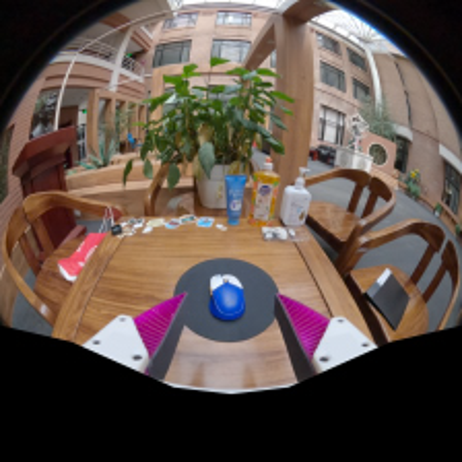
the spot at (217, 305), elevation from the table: 3 centimetres
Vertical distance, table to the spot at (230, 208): 5 centimetres
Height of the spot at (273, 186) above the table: 13 centimetres
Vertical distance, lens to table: 30 centimetres
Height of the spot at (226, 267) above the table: 0 centimetres
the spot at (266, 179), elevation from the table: 15 centimetres
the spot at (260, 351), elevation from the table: 0 centimetres
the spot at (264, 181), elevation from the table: 15 centimetres
